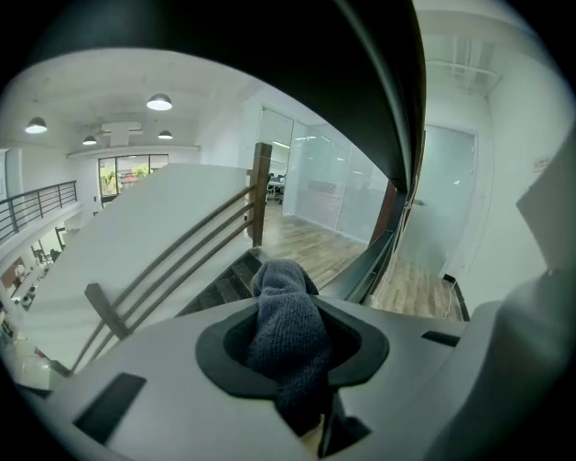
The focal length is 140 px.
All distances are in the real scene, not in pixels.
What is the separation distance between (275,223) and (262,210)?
1245 millimetres

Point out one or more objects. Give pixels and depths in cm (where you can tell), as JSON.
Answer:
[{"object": "cloth", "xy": [287, 331]}, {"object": "staircase", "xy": [225, 281], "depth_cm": 152.0}, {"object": "rail", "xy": [260, 191], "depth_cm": 152.0}]

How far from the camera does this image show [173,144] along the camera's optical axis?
13.783 ft

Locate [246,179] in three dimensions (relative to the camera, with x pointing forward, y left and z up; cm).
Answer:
(151.6, 47.8, 59.6)

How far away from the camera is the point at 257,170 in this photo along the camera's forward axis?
4.645ft

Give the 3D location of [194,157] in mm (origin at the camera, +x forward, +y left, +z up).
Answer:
(4949, 4069, 3190)

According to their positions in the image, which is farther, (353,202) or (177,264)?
(353,202)

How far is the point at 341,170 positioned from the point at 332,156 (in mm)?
371

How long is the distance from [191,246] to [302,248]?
140.1cm

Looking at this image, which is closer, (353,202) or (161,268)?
(161,268)

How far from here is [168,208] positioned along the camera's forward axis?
104.3cm

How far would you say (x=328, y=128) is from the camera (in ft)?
8.43

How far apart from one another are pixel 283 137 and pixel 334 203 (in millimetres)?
1886

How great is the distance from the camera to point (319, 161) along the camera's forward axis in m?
2.89

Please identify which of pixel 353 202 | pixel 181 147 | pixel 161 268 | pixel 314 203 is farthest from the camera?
pixel 181 147

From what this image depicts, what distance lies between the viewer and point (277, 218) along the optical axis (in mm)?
3171

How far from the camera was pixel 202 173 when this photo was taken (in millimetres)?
1162

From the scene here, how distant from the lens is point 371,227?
93.59 inches
